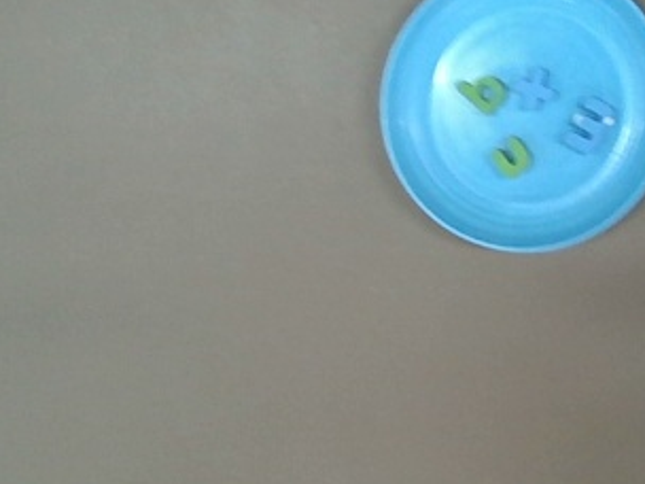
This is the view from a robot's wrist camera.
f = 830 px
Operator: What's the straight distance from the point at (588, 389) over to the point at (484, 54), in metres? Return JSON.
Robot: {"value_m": 0.259}
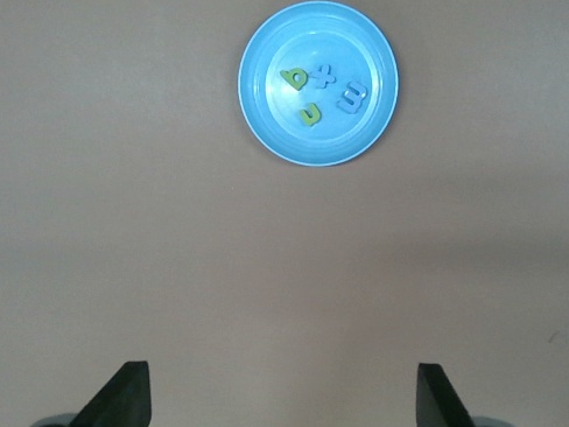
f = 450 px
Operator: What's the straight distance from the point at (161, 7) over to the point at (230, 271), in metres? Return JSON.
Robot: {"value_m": 0.357}
